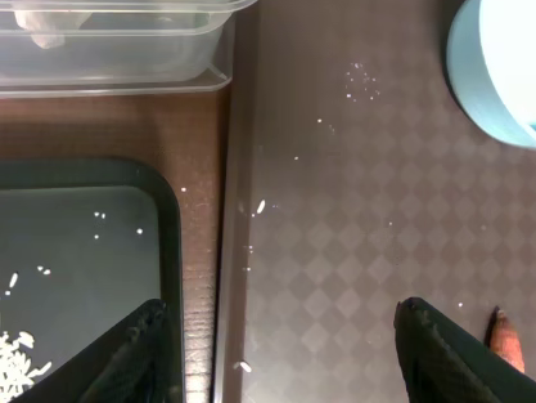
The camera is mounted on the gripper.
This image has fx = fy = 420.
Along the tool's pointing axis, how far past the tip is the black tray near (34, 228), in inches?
~3.5 in
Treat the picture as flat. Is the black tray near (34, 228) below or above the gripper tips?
Above
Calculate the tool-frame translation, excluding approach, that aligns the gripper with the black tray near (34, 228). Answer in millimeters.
Left by 113 mm, down by 35 mm
